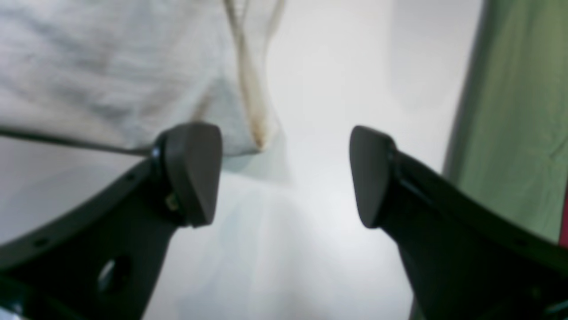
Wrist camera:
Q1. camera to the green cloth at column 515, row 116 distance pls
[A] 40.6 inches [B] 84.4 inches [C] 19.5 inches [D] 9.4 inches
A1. [D] 9.4 inches

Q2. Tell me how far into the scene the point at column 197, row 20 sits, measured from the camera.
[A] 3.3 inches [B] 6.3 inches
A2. [B] 6.3 inches

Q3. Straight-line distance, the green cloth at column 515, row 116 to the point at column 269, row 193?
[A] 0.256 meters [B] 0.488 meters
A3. [A] 0.256 meters

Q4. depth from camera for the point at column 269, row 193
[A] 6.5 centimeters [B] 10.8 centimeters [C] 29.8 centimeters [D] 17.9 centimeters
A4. [D] 17.9 centimeters

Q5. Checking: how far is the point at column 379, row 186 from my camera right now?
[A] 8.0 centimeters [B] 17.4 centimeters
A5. [A] 8.0 centimeters

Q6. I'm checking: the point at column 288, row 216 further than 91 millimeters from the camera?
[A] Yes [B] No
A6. [A] Yes

